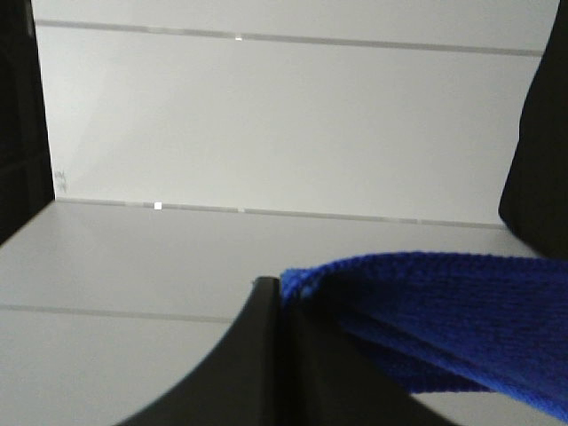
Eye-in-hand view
Input: For this image, determine the depth of the white panelled wall near (x=266, y=124). (Unit: m) Round it. Just the number. (Use "N/A" if it's out of view.)
Output: 1.04
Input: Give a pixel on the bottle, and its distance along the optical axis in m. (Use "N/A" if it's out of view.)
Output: N/A
Input: Quick one: depth of pixel (x=358, y=186) in m? Round it. Just the number.
Output: 1.06
